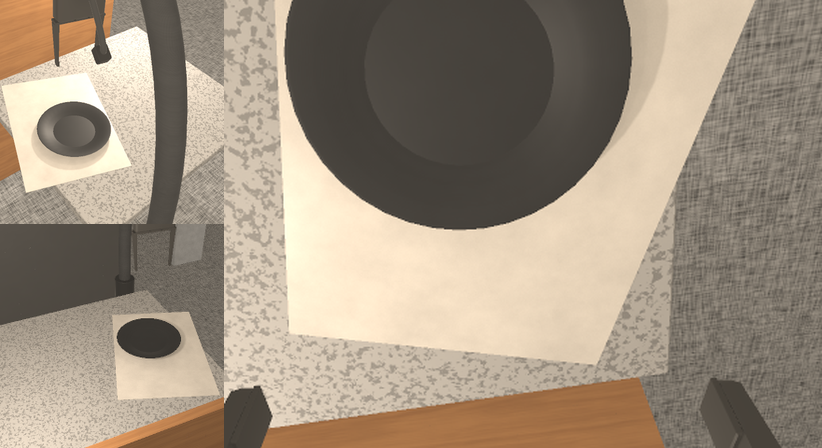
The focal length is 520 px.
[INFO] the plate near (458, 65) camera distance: 0.348 m.
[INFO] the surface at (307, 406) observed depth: 0.519 m.
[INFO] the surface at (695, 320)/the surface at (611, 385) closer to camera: The surface at (611, 385).
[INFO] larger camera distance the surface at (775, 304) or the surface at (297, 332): The surface at (775, 304).
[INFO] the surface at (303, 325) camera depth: 0.459 m.
